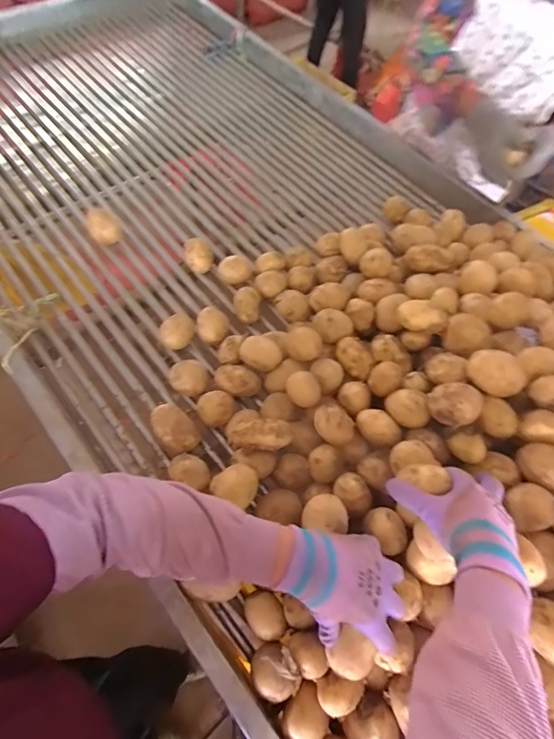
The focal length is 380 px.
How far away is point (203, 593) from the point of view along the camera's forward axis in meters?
0.47

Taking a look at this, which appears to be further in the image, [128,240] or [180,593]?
[128,240]

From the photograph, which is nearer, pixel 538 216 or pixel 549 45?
pixel 549 45

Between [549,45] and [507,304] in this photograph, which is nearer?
[507,304]

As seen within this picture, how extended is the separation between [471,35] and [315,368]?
75.3 centimetres

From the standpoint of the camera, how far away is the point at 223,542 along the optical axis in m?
0.35

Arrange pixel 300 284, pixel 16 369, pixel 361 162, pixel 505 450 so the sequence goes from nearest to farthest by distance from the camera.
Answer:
pixel 505 450 → pixel 16 369 → pixel 300 284 → pixel 361 162

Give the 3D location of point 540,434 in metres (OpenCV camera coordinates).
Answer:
(0.339, 0.083, 0.482)

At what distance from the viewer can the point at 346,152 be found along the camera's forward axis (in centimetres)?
109.7

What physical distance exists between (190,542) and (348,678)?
251 mm

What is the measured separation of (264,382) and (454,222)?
1.829 ft

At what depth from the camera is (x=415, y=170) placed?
3.354 ft

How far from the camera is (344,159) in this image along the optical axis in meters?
1.11

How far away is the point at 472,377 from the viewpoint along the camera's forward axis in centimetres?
51.6

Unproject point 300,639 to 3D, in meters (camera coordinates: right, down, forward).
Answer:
(0.029, 0.327, 0.455)

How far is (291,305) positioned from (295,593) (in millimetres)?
468

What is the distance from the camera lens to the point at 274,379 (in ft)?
2.08

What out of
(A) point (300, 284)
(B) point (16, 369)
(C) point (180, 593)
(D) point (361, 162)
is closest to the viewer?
(C) point (180, 593)

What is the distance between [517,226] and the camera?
79.6 centimetres

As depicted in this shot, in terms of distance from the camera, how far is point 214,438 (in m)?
0.61

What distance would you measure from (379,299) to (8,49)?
1390 mm

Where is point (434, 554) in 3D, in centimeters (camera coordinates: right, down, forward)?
(17.1, 20.1, 40.7)

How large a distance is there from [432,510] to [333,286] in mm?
412
